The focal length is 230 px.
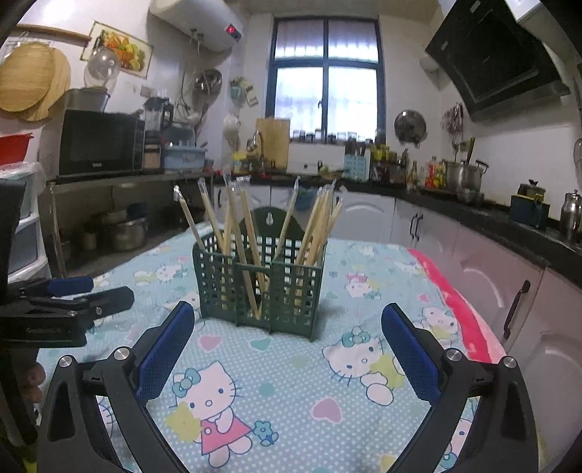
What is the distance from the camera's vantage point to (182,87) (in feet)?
4.724

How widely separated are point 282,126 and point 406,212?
4.401ft

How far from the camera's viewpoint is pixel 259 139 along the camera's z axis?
1.754 m

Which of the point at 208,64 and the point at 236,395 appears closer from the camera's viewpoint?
the point at 236,395

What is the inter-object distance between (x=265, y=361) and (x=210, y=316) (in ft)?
0.407

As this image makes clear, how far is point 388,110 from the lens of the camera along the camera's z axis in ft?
5.642

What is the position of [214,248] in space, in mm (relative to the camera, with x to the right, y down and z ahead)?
(-120, 19, 351)

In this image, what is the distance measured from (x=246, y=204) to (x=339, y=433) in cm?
31.6

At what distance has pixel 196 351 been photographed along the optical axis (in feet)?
0.813

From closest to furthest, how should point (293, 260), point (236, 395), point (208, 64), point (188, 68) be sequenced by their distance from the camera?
point (236, 395) → point (293, 260) → point (188, 68) → point (208, 64)

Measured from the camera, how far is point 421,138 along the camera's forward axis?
168.5 centimetres

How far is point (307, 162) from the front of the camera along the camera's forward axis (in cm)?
198.2

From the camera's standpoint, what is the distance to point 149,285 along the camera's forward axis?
0.393 metres

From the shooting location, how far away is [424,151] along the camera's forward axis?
170.6 centimetres

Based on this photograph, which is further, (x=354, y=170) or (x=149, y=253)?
(x=354, y=170)

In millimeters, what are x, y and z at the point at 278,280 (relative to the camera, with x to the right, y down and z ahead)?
(-15, 55, 284)

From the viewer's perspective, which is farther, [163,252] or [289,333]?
[163,252]

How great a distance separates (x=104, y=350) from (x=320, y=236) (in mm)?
341

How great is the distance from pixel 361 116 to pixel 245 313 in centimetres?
212.9

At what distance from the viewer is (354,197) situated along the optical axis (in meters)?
1.437

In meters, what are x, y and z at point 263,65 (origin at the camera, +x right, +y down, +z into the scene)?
(-0.264, -1.696, 1.833)

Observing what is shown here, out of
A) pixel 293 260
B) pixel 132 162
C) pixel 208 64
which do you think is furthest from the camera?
pixel 208 64

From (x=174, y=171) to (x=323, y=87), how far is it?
1.612m
